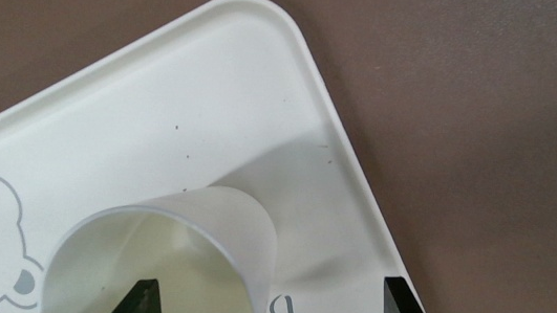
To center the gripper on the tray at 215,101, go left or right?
left

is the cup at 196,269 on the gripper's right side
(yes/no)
no

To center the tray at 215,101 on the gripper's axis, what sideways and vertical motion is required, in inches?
1.2 inches to the left, 2.9 inches up

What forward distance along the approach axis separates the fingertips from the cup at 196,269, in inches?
1.6 inches

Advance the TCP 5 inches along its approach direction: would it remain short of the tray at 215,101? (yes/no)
no

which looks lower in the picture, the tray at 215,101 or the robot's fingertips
the robot's fingertips

